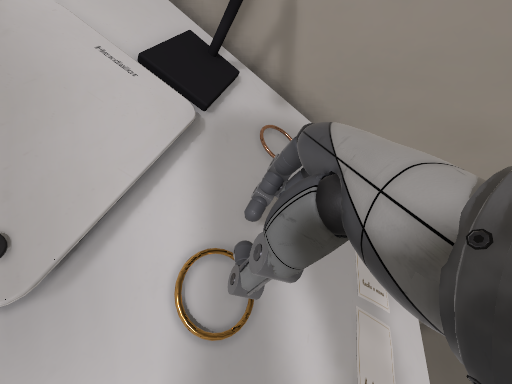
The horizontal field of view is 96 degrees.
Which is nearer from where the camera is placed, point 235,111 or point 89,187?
point 89,187

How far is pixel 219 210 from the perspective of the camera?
22.6cm

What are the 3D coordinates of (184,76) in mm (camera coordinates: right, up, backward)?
(-85, 137, -273)

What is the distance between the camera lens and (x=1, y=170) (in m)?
0.13

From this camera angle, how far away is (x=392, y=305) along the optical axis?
0.30 meters

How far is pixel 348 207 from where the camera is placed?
2.91 inches

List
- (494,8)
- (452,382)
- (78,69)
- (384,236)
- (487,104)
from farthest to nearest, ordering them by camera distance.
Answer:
(452,382), (487,104), (494,8), (78,69), (384,236)

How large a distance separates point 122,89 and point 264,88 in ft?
0.80

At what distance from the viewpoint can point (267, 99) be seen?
38.0cm

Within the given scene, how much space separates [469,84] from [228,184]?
0.39m

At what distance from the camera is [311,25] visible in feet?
1.13

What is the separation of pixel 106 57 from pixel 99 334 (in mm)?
229

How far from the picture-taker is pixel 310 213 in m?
0.09

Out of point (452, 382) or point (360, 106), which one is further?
point (452, 382)

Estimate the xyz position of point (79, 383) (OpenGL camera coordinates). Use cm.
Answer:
(-9.5, -10.3, -12.4)

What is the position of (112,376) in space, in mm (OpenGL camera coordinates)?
(-82, -106, -133)

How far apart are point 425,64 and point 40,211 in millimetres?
471

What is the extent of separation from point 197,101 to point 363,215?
0.832 ft

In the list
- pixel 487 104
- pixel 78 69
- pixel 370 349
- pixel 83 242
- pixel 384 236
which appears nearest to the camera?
pixel 384 236

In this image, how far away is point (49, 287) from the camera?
0.14 m

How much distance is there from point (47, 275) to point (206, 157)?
158 millimetres

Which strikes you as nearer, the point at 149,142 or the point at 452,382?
the point at 149,142

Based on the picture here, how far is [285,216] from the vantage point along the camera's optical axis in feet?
0.31
